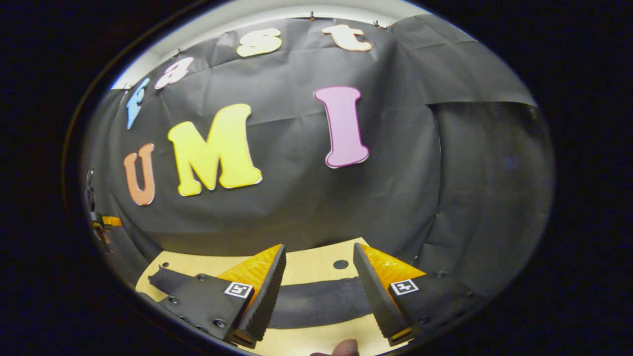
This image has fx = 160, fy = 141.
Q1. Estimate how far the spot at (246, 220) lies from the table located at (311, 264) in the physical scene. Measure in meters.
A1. 0.293 meters

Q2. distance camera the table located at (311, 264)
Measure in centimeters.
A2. 50.2 centimeters

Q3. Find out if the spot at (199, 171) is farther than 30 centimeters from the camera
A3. yes

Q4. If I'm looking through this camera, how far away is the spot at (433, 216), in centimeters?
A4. 62.4 centimeters

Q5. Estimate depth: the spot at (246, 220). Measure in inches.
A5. 19.5 inches

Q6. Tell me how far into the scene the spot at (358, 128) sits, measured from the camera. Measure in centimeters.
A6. 50.4 centimeters

